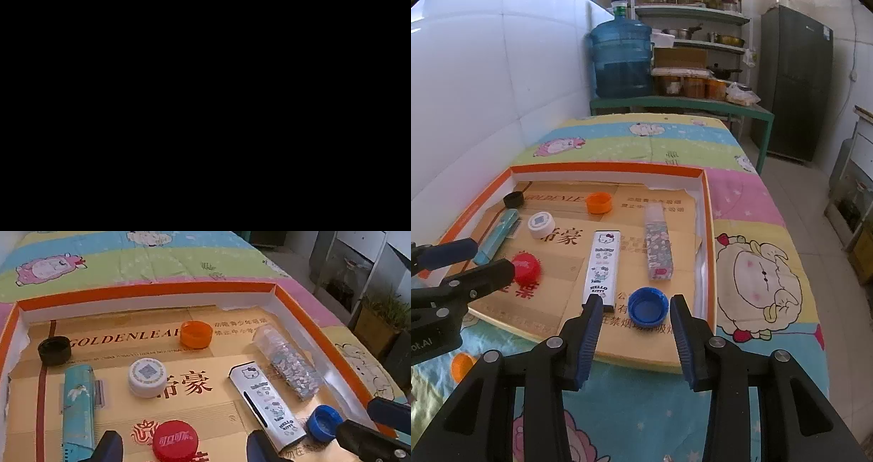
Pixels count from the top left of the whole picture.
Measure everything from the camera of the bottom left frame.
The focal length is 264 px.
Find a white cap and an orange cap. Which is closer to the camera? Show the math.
White cap: at (148, 376), depth ≈ 19.3 cm
Orange cap: at (196, 334), depth ≈ 24.7 cm
Comparison: 19.3 < 24.7
Closer to the camera: white cap
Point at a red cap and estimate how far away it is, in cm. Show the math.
Location: (175, 443)
Edge pixels: (152, 440), (198, 446)
Size in pixels = sqrt((198 - 152)^2 + (446 - 440)^2) = 46 px
Actual size ≈ 2.9 cm
Distance = focal length * actual size / size in pixels = 264 * 2.9 / 46 = 16.6 cm
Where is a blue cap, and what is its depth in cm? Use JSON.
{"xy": [323, 423], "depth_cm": 19.3}
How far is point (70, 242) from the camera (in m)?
0.436
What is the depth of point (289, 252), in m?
2.062
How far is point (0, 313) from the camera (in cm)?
25.8
